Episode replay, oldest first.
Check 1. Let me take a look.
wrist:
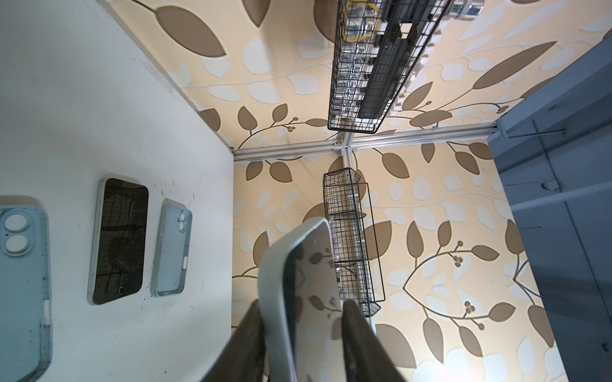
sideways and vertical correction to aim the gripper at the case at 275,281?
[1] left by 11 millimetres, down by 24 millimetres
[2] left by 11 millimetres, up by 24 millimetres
[2] left by 11 millimetres, up by 24 millimetres
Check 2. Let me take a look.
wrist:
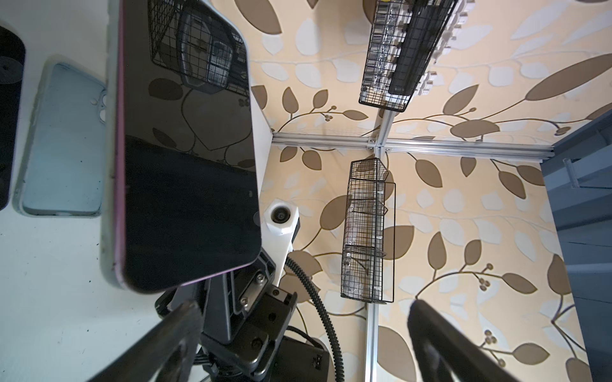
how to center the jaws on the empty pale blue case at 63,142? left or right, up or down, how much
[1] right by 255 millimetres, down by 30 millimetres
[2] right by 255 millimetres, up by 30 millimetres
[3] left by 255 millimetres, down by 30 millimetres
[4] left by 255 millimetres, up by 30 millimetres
[4] left by 255 millimetres, up by 30 millimetres
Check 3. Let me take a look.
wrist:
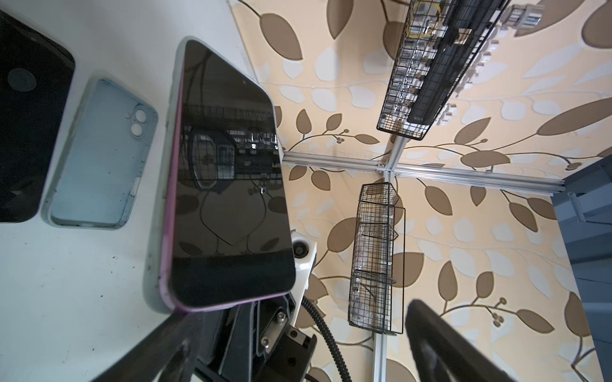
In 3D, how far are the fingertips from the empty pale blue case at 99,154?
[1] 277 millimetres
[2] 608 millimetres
[1] 277 millimetres
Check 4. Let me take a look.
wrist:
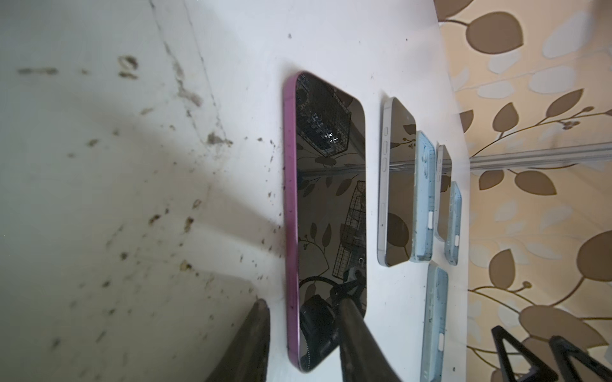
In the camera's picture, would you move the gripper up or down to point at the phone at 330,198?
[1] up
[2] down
[1] up
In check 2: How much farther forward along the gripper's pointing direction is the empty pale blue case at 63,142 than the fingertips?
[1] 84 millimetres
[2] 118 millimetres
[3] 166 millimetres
[3] 166 millimetres
